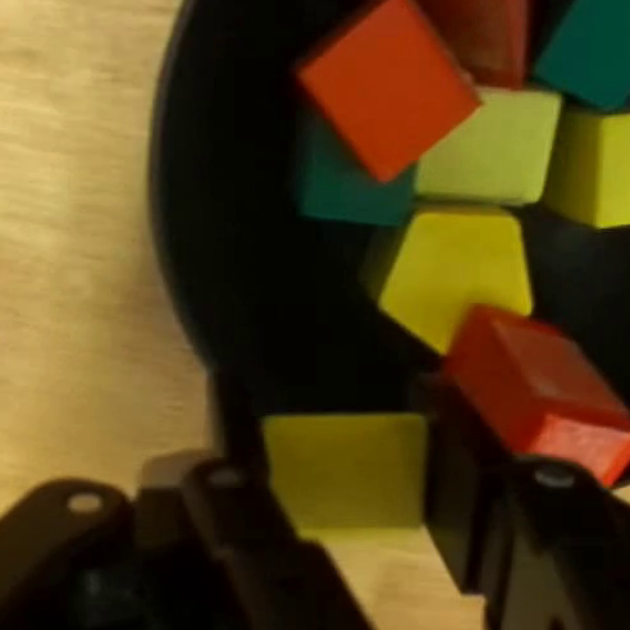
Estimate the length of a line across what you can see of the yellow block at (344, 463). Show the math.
True size ≈ 1.9 cm
Edges: (344, 415), (346, 532)
Size in pixels = √((346 - 344)² + (532 - 415)²) = 117 px
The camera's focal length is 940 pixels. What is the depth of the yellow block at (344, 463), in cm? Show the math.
Depth = focal length × true size / size in pixels = 940 × 1.9 / 117 = 15.3 cm
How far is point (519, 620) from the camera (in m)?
0.118
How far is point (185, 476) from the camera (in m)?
0.128
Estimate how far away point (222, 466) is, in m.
0.128
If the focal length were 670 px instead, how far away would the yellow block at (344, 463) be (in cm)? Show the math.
Depth = focal length × true size / size in pixels = 670 × 1.9 / 117 = 10.9 cm
